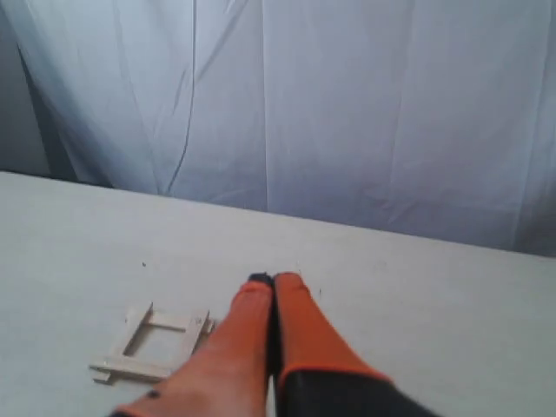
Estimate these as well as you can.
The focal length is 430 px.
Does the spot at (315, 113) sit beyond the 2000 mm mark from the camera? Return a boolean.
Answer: false
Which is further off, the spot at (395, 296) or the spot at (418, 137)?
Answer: the spot at (418, 137)
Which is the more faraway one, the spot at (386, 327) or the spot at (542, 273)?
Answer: the spot at (542, 273)
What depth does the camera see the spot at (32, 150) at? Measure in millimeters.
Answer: 1042 mm
